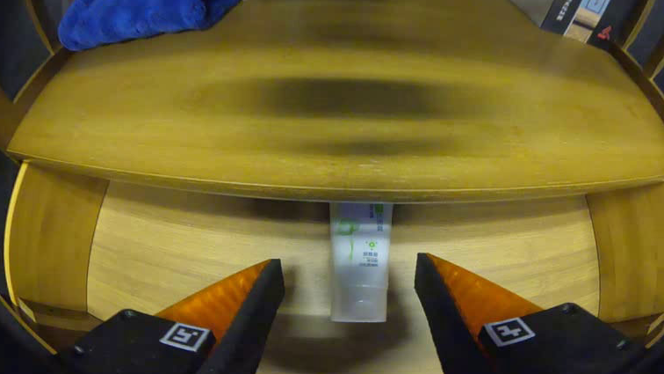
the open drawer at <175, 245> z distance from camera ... 215 mm
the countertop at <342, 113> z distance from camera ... 118 mm
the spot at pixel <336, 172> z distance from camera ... 105 mm
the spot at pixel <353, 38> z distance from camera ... 148 mm
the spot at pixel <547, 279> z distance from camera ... 193 mm
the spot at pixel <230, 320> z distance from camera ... 92 mm
